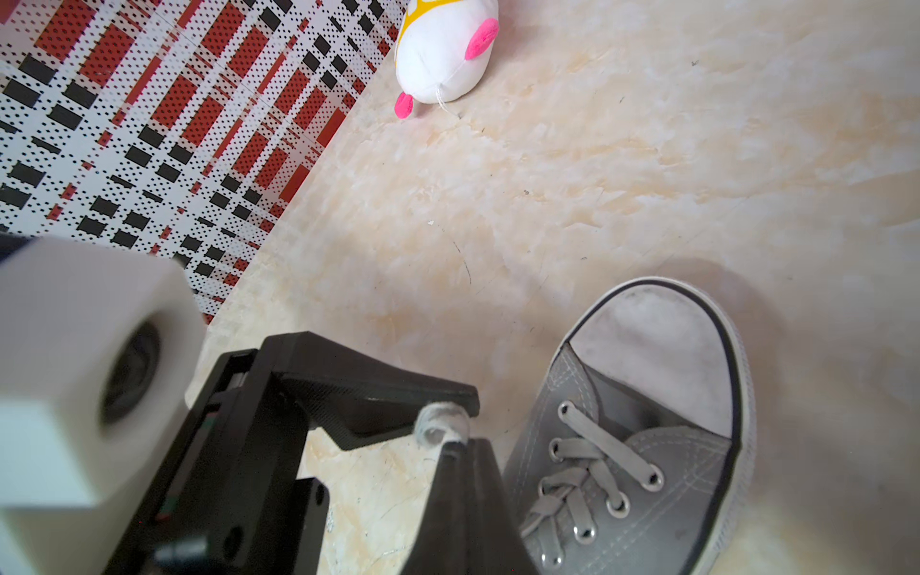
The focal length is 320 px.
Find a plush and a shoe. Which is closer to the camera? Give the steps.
Plush: at (448, 30), depth ≈ 30.0 cm
Shoe: at (630, 465), depth ≈ 12.9 cm
Comparison: 12.9 < 30.0
Closer to the camera: shoe
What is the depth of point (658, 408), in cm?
13.3
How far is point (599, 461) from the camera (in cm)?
13.3
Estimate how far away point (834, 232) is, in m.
0.154
